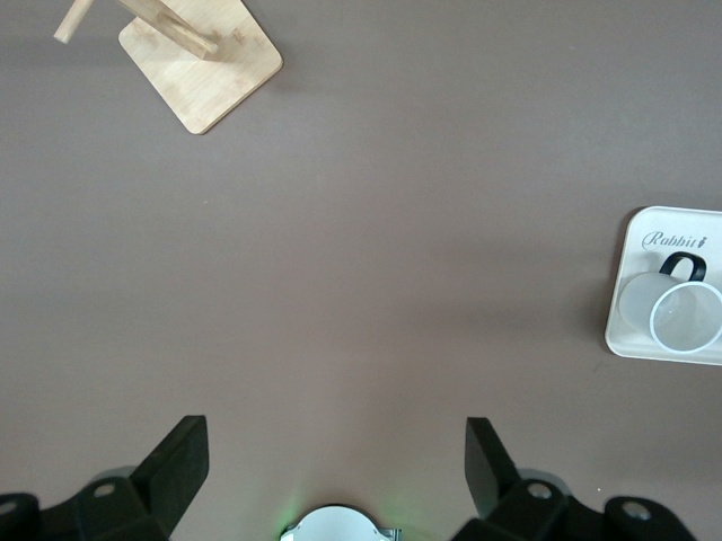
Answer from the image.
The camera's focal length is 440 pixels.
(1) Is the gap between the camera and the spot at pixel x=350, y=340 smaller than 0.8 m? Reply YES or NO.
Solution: YES
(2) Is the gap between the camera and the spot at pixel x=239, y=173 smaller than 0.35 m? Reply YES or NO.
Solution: NO
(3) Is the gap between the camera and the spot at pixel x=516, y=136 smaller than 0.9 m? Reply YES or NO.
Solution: YES
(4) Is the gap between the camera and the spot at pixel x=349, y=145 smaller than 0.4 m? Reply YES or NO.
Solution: NO
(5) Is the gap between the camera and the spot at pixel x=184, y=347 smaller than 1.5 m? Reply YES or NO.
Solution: YES
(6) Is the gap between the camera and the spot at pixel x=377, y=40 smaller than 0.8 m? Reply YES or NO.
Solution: YES
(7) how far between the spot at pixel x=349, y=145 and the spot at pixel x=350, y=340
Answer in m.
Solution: About 0.282 m
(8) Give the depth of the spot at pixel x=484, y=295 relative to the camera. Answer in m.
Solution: About 0.636 m
